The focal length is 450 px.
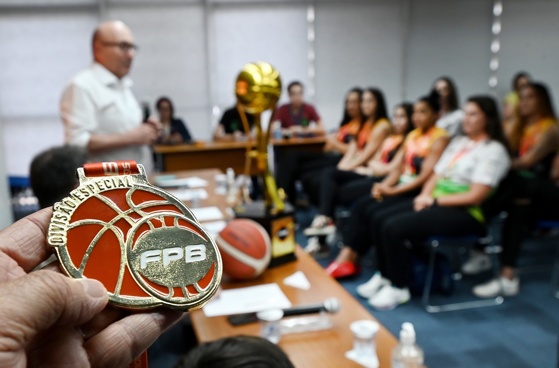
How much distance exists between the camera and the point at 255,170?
5.37m

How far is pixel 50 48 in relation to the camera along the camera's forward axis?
6.43 metres

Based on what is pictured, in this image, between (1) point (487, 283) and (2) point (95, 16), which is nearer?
(1) point (487, 283)

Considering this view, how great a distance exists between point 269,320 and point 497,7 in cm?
789

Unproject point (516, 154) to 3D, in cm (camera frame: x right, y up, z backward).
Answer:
(213, 26, -406)

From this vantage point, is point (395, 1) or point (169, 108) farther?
point (395, 1)

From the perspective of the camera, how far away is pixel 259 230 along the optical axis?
1.79 meters

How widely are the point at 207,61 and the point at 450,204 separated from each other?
507cm

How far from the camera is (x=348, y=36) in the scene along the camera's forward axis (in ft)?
24.3

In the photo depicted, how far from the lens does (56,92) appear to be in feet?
21.5

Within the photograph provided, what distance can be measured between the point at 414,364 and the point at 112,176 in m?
0.94

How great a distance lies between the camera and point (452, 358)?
7.68 feet

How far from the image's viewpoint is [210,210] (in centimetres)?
264

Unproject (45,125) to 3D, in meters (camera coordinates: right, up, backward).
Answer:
(-3.40, 0.85, -6.58)

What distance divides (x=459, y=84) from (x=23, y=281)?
8313mm

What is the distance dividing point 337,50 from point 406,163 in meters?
4.26

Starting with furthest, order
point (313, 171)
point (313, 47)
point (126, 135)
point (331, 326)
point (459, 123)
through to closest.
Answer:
1. point (313, 47)
2. point (313, 171)
3. point (459, 123)
4. point (126, 135)
5. point (331, 326)

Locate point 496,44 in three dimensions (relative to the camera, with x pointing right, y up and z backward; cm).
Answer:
(366, 236, -765)

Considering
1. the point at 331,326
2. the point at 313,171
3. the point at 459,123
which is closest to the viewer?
the point at 331,326

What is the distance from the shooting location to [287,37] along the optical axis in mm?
7152

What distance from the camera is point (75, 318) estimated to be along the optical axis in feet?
1.30

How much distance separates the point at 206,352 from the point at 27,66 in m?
6.81

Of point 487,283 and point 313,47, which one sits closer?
point 487,283
